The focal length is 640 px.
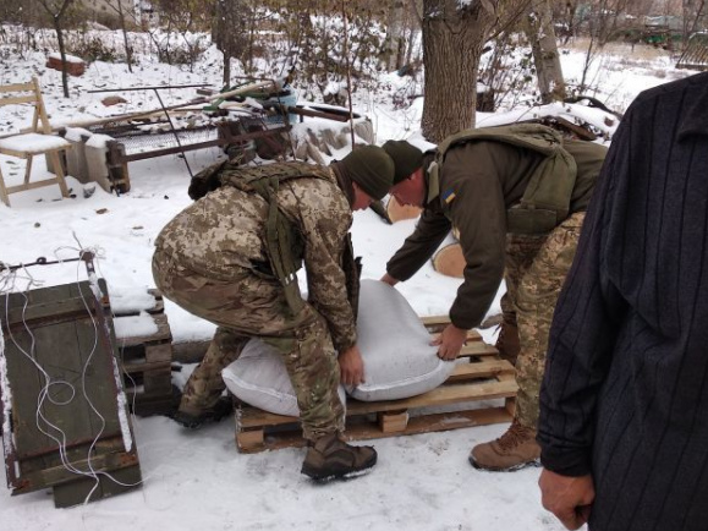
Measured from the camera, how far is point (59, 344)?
2.86 metres

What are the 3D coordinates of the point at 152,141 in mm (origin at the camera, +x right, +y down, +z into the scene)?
(-2296, -1415, 7287)

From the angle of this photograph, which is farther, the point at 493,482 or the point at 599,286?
the point at 493,482

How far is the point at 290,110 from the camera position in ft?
24.5

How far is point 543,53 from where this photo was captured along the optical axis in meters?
8.71

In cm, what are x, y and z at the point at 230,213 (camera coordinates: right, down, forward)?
(-50, -21, 261)

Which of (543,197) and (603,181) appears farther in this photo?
(543,197)

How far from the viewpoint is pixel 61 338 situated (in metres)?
2.88

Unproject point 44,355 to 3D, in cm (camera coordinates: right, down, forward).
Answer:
(-135, 39, 282)

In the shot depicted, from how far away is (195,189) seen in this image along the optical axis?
2.90 meters

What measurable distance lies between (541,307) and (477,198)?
0.66m

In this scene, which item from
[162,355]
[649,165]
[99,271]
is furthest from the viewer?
[99,271]

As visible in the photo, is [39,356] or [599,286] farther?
[39,356]

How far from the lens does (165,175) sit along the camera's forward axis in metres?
7.15

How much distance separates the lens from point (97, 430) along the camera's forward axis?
9.13 ft

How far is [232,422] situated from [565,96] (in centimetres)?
717

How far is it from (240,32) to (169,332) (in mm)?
8999

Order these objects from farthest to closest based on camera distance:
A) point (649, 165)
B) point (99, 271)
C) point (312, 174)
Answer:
point (99, 271)
point (312, 174)
point (649, 165)

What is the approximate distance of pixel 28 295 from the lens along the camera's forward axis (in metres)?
2.93

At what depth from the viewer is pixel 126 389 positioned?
3277 mm

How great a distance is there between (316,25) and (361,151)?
8.27 m

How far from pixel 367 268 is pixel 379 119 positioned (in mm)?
5601

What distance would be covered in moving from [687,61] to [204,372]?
2023 centimetres
